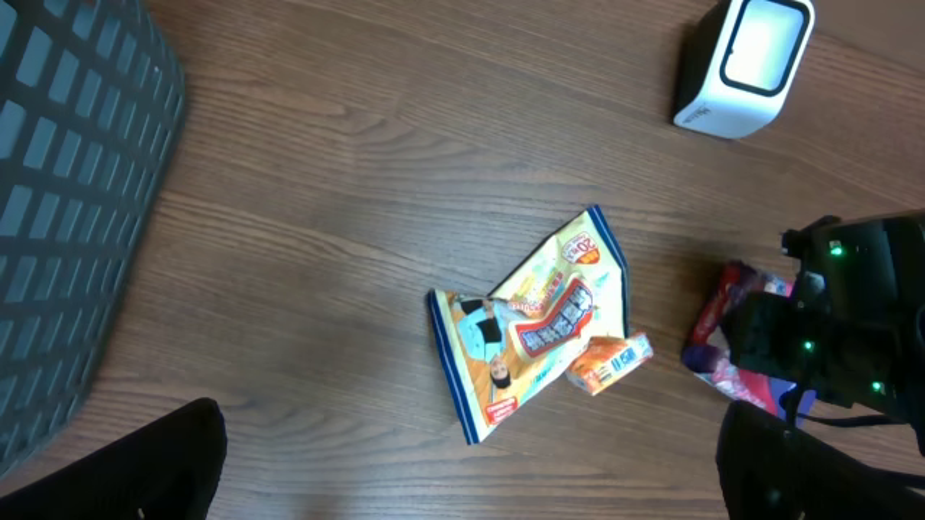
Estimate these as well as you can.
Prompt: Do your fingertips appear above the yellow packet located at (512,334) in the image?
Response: no

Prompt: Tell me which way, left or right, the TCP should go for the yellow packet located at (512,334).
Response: right

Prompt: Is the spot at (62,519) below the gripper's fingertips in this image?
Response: yes

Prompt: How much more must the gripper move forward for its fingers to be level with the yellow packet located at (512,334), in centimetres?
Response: 27.8 centimetres

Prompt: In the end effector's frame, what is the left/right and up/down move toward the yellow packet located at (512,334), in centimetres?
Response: right 4.2 centimetres, down 17.1 centimetres

